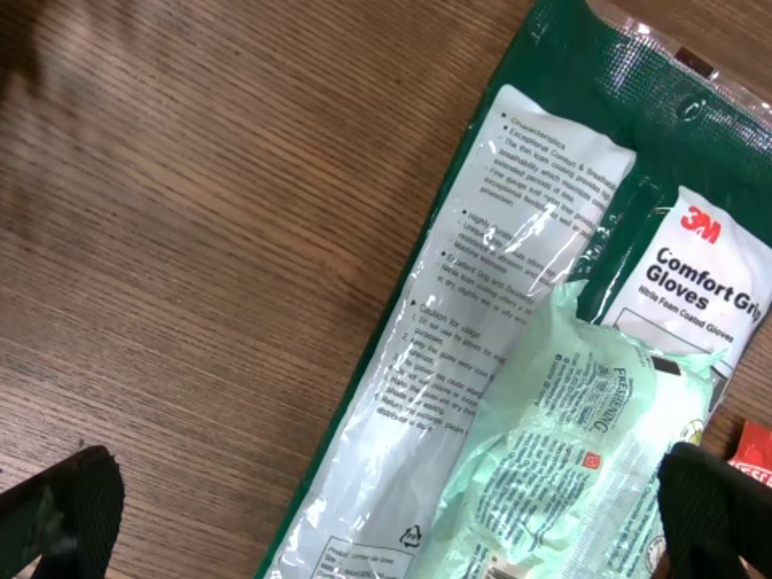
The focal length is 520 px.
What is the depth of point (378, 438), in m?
0.184
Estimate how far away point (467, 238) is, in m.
0.178
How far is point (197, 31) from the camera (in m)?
0.165
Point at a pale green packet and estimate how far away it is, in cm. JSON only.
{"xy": [591, 402], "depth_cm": 15.1}
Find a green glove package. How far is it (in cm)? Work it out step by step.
Pixel: (637, 184)
Edge pixels: (402, 276), (704, 419)
Span in the image = √((704 − 402)² + (419 − 276)²) = 334 px
True span ≈ 10.8 cm
Distance = focal length × true span ÷ span in the image = 520 × 10.8 ÷ 334 = 16.8 cm
